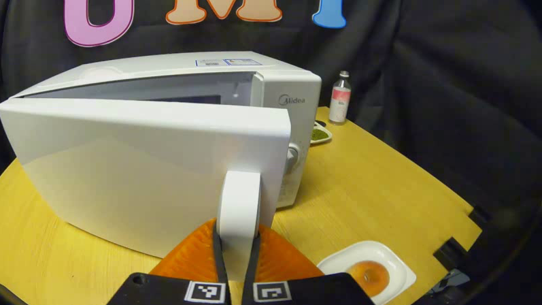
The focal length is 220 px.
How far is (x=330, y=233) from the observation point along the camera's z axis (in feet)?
1.025

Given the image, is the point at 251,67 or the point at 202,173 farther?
the point at 251,67

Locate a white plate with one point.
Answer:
(396, 271)

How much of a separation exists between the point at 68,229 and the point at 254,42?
68.5 centimetres

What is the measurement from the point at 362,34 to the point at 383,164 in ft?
1.724

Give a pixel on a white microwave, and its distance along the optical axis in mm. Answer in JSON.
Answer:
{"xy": [183, 104], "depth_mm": 128}

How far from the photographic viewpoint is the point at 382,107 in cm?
89.5

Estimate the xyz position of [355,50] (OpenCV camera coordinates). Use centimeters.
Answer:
(32.2, -40.2, 66.5)

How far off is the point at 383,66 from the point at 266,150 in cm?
89.8

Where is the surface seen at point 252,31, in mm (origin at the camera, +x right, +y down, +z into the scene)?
(-41, -391, 535)

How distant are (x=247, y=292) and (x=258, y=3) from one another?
0.676 metres

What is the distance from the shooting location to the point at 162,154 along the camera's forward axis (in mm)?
126

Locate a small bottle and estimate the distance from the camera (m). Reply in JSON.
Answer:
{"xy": [339, 98], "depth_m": 0.612}

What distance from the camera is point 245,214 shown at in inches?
4.57

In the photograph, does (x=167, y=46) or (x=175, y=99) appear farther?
(x=167, y=46)

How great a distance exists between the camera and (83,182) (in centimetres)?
14.2

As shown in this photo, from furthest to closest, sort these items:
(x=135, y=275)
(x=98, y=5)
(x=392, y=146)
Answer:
(x=392, y=146)
(x=98, y=5)
(x=135, y=275)

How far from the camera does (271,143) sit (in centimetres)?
12.6

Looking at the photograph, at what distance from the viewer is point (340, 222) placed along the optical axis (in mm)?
332

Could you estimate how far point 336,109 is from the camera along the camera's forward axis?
25.02 inches
